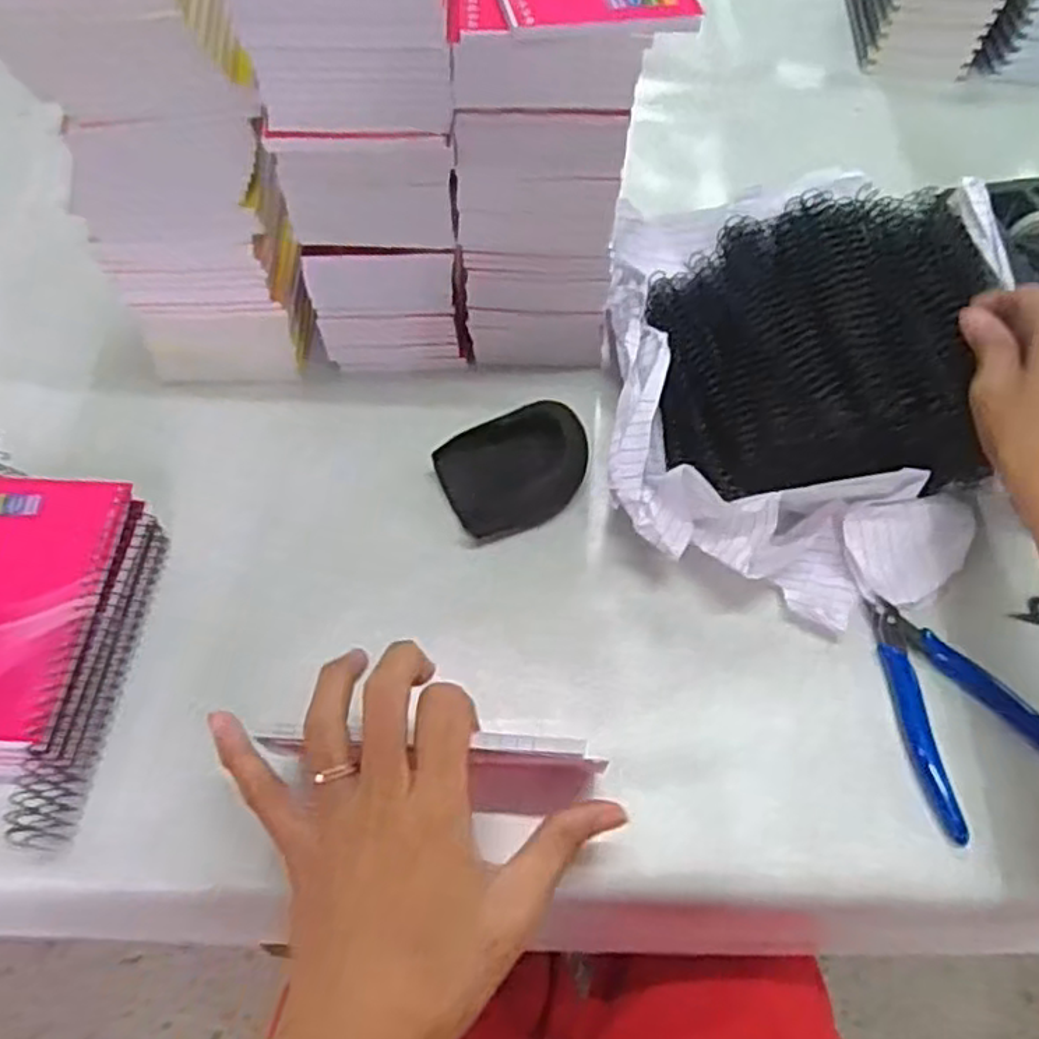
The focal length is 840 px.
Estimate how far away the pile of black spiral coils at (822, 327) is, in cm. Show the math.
Opposite edges: (650, 284), (998, 282)
True span: about 19.4 cm
Apparent span = sqrt((998 - 650)^2 + (284 - 282)^2) = 348 px
Depth = focal length * true span / apparent span = 840 * 19.4 / 348 = 46.8 cm
